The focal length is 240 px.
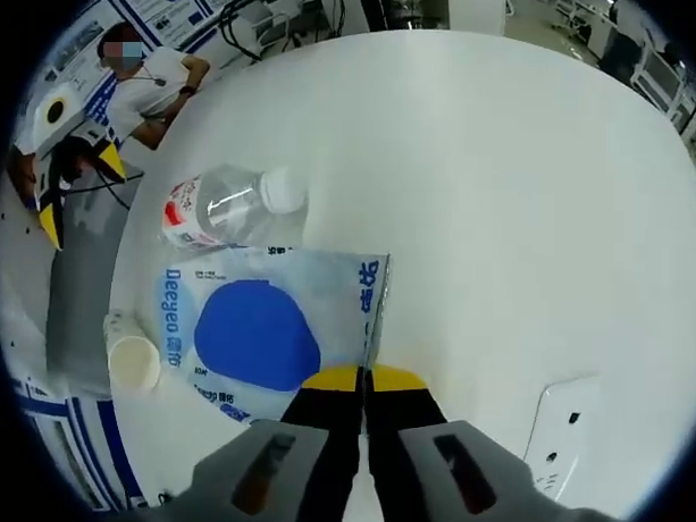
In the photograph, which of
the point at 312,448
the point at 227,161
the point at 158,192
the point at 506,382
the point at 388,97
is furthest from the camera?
the point at 158,192

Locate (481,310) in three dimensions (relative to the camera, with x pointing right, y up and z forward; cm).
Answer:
(7.9, -3.0, 12.4)

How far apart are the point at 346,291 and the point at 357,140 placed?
12.4 centimetres

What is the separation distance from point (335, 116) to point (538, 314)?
23.1 cm

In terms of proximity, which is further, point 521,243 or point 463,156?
point 463,156

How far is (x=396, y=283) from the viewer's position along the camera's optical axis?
0.14 metres

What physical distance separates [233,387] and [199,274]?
9.7 cm

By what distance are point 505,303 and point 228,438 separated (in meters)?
0.23

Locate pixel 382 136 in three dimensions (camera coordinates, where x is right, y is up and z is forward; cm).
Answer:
(2.7, 10.1, 17.5)

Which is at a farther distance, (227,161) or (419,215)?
(227,161)

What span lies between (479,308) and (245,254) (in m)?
0.16

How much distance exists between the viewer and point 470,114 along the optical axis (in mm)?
160

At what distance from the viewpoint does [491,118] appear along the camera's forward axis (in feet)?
0.51

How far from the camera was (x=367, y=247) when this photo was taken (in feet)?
0.50

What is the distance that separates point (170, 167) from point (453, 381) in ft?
1.40

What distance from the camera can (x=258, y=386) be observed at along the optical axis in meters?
0.14

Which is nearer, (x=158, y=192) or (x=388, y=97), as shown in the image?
(x=388, y=97)

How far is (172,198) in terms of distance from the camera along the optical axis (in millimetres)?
148

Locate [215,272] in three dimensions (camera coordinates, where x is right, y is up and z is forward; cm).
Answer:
(-10.8, -1.0, 17.3)

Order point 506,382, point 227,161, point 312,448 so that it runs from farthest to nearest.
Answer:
point 227,161 > point 506,382 > point 312,448

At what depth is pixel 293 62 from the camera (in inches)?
10.31

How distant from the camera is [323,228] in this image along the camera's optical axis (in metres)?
0.17

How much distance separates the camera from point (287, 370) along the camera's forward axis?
0.461 feet
